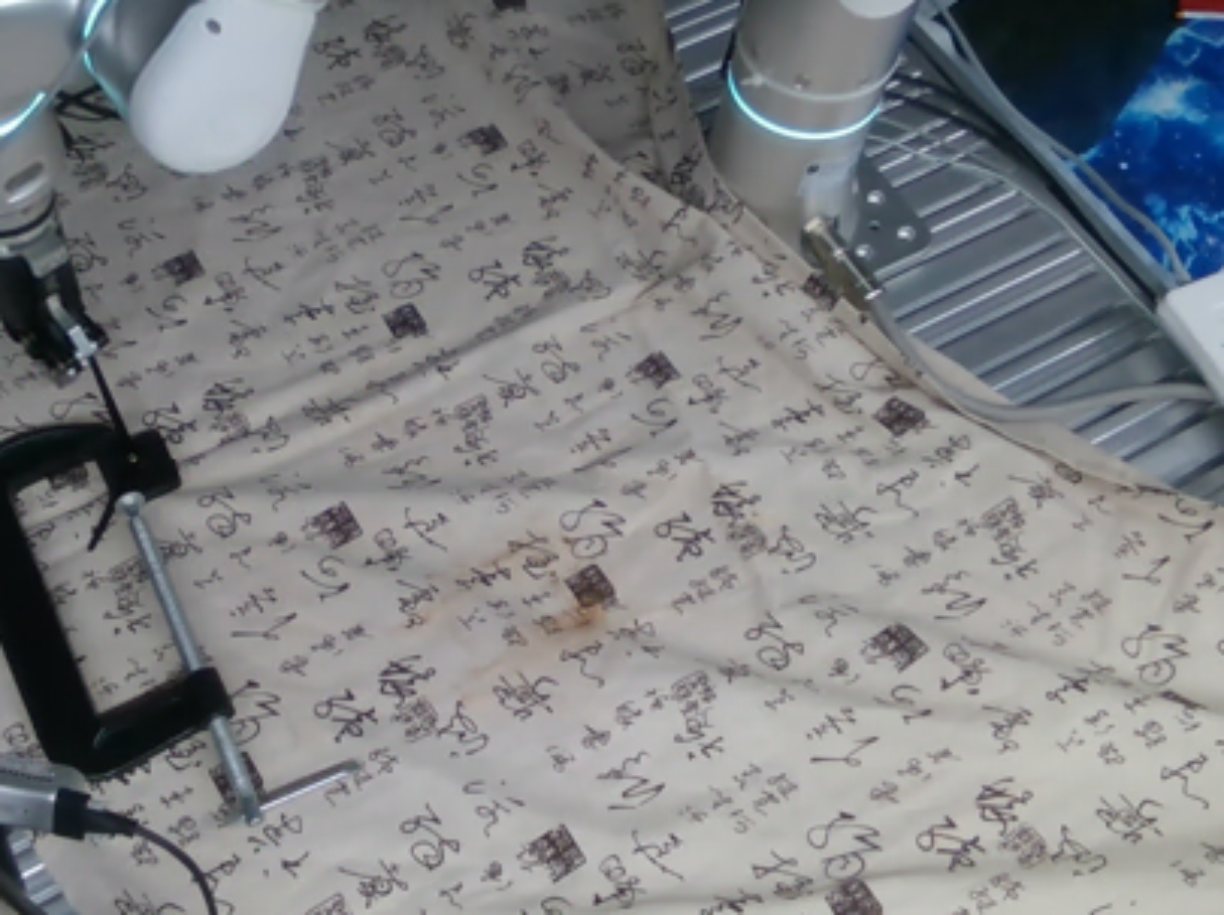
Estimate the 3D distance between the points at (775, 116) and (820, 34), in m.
0.092
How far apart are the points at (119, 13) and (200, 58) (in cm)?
6.3
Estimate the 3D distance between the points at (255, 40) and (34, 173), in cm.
21.8
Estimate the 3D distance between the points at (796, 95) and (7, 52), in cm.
58.3
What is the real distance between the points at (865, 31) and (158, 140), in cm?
52.9
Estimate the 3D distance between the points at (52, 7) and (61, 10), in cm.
0.5
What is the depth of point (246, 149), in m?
0.811
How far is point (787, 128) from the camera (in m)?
1.094
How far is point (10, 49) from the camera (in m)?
0.796
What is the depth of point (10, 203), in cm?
89.6
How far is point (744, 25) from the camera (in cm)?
107.1
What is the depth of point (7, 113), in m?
0.839
